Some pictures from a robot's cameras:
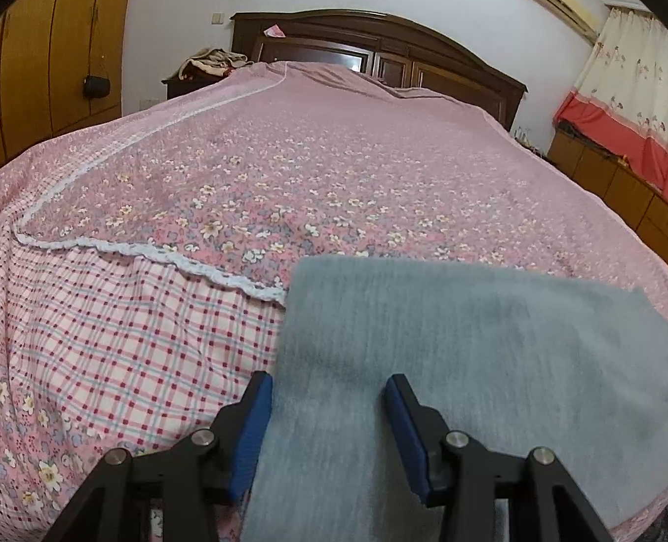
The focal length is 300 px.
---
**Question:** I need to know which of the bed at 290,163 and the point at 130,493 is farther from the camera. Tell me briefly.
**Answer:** the bed at 290,163

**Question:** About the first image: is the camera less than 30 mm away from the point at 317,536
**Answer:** No.

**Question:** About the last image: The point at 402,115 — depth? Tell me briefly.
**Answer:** It's about 719 mm away.

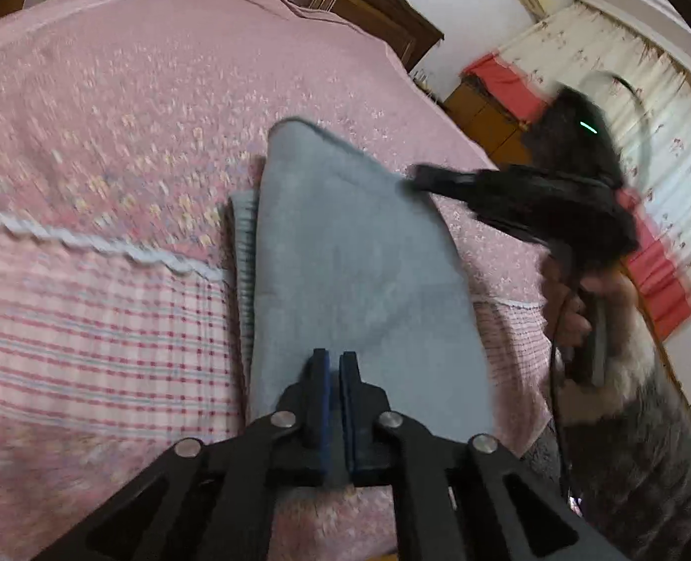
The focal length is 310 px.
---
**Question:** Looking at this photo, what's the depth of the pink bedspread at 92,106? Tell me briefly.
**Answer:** Roughly 126 mm.

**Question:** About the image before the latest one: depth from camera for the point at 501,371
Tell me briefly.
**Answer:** The point at 501,371 sits about 115 mm away.

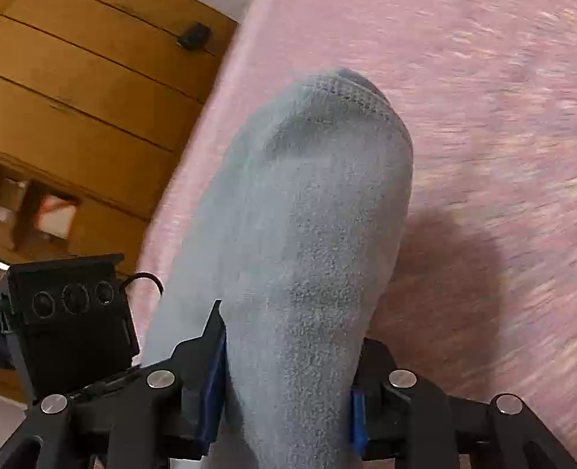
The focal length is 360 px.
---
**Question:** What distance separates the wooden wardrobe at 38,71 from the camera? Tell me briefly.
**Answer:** Roughly 1474 mm from the viewpoint.

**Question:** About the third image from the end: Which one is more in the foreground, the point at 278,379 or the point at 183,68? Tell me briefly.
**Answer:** Closer: the point at 278,379

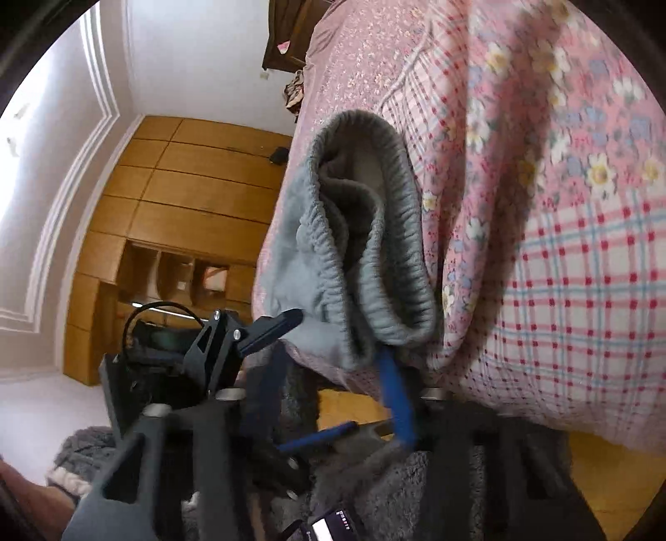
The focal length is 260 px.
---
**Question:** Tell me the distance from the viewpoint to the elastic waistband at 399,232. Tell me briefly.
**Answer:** Close to 116 mm.

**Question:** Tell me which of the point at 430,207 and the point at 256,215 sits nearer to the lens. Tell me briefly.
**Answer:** The point at 430,207.

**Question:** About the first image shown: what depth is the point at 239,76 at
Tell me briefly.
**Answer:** 1151 mm.

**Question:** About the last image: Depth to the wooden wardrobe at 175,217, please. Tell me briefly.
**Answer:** I'd say 1949 mm.

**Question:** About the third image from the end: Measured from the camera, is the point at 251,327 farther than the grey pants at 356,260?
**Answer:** No.

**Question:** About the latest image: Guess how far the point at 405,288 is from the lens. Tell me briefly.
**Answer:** About 111 mm from the camera.

